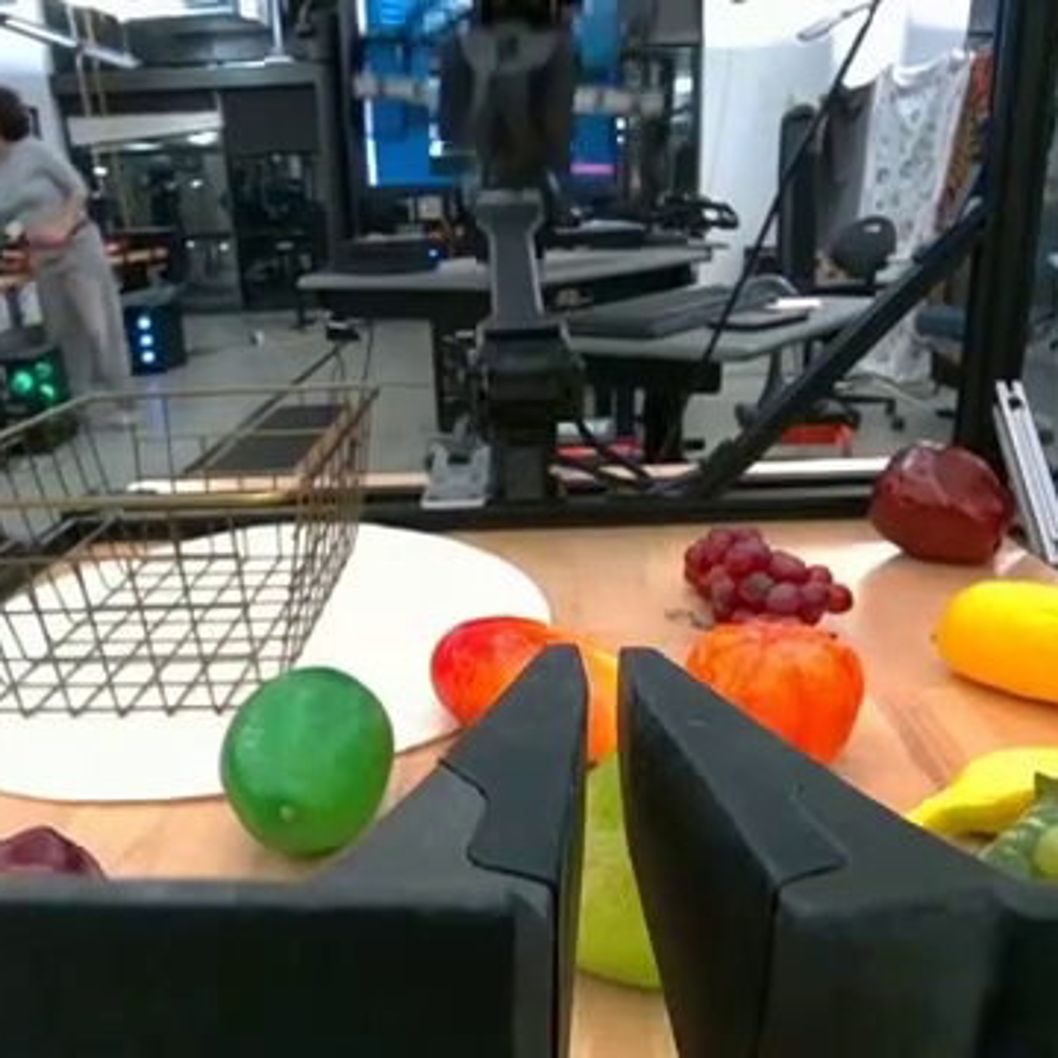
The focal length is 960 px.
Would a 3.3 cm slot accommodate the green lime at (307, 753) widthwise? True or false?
False

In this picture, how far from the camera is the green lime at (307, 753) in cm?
35.5 cm

